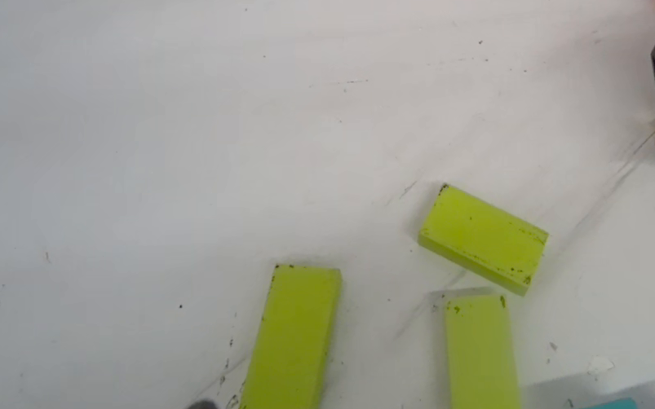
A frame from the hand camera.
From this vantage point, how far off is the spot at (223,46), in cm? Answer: 35.5 centimeters.
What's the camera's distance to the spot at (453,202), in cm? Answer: 27.9 centimeters.
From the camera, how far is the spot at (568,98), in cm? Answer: 30.9 centimeters.
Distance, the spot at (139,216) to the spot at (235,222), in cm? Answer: 4.6 centimeters.
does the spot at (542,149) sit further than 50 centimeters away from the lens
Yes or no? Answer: No.
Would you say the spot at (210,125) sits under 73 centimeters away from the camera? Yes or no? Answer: Yes.
